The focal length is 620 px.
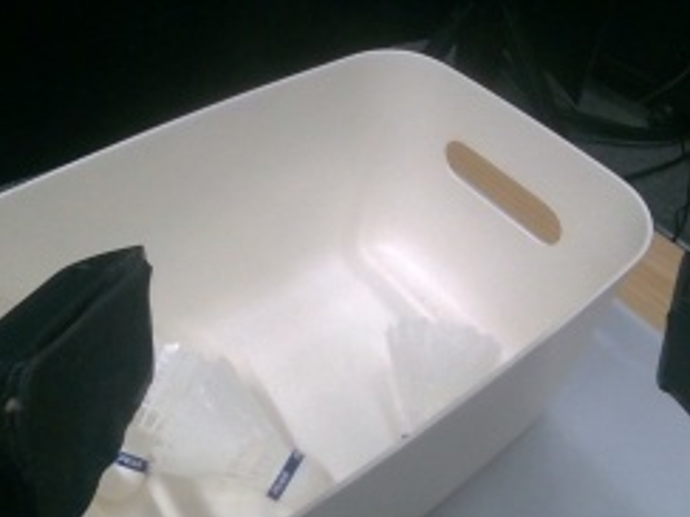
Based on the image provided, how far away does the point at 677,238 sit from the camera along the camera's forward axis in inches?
52.26

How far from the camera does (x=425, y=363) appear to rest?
36.7 cm

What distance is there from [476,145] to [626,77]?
132.3 centimetres

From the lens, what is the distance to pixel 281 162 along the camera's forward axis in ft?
1.11

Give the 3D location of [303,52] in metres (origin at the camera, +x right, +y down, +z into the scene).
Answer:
(-0.098, -0.498, 1.472)

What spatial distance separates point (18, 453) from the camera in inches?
2.46

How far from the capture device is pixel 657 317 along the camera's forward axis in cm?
42.1

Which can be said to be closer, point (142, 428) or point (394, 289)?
point (142, 428)

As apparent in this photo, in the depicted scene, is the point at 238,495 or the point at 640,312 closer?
the point at 238,495

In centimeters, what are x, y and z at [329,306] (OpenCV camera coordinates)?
(-1.0, 3.1, 39.4)

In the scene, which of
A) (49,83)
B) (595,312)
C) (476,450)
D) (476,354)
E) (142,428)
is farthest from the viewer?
(49,83)

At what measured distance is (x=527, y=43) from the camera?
4.651 ft

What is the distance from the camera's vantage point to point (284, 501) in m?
0.31

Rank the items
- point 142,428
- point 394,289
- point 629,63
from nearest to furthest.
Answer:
point 142,428
point 394,289
point 629,63

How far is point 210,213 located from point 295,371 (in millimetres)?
106

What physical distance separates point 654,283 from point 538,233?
0.507 ft

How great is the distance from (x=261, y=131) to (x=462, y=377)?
7.12 inches

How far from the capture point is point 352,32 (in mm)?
1514

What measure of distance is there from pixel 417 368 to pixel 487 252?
80 mm

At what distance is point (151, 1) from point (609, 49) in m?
1.03

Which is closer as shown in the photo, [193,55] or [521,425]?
[521,425]

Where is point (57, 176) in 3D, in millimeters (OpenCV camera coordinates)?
(-122, -35, 259)

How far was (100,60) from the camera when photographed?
3.928 ft
